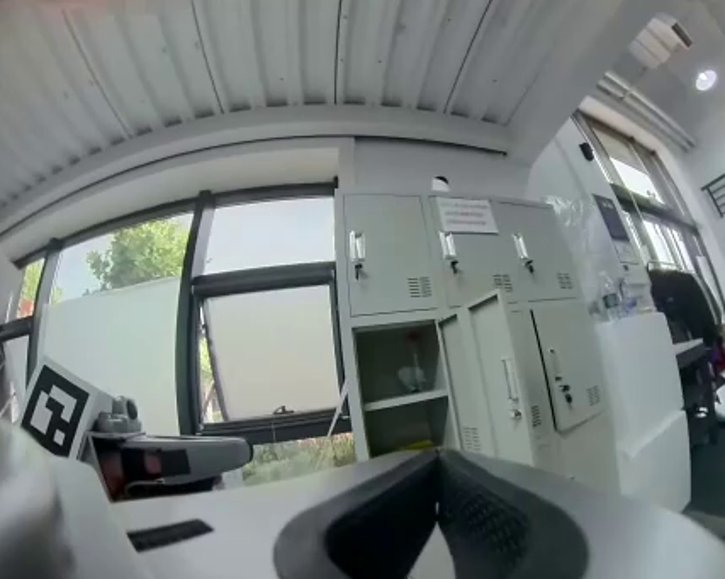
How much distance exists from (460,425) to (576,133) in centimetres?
318.2

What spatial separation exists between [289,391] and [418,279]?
42.36 inches

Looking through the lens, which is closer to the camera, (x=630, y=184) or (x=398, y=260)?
(x=398, y=260)

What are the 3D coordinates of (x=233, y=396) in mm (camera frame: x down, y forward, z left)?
(601, 1452, 793)

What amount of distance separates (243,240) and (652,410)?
237.0 centimetres

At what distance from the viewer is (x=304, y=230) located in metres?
1.734

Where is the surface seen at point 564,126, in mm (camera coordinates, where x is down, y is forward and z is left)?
(-1847, 1976, -1968)

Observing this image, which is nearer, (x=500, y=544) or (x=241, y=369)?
(x=500, y=544)

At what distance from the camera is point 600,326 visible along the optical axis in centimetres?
68.9

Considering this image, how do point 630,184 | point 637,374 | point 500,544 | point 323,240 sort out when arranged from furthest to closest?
point 630,184
point 323,240
point 637,374
point 500,544

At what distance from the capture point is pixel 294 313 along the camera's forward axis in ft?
5.100

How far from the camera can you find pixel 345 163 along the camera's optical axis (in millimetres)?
1512

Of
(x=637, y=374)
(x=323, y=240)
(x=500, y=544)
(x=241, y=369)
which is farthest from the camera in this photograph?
(x=323, y=240)

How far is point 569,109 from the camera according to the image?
1.154m

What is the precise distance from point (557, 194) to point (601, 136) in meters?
2.890

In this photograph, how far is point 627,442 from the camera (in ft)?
1.620

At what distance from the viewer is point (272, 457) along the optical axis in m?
1.253

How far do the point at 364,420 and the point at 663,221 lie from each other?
15.052ft

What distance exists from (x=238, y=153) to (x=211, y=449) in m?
1.782

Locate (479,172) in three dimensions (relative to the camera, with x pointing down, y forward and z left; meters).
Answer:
(-0.827, 1.574, -0.749)

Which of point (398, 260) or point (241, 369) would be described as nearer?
point (398, 260)

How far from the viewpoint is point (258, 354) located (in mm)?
1501

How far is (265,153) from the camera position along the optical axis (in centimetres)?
155.6
